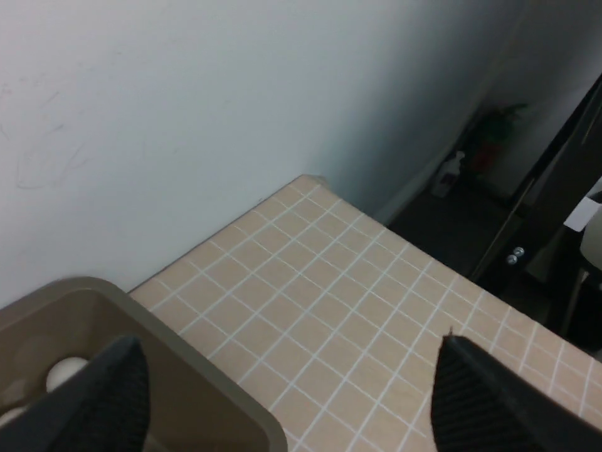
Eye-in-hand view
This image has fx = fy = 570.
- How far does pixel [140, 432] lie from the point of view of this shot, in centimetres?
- 10.3 cm
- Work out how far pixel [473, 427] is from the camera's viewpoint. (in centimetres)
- 9.3 cm
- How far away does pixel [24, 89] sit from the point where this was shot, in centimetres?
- 31.1 cm
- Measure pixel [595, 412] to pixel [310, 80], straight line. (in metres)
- 0.531 m
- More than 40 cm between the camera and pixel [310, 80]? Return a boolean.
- true
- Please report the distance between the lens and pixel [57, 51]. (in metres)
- 0.314 m
